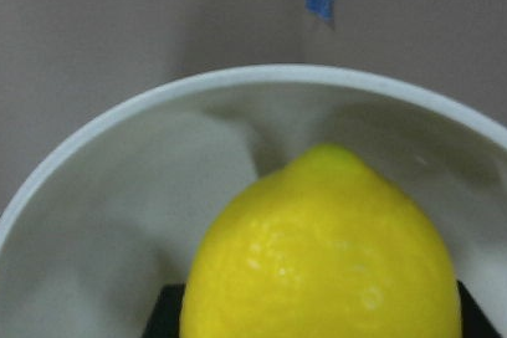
To be level with the bowl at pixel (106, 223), the gripper must still advance 0.008 metres.
As far as I can tell, the lemon is 0.122 metres from the camera.
Going by the hand-eye camera, the hand must shift toward the lemon up.
The bowl lies to the gripper's left.
In tool coordinates, the vertical delta from the gripper's pointing axis to the bowl is 0.022 metres up.
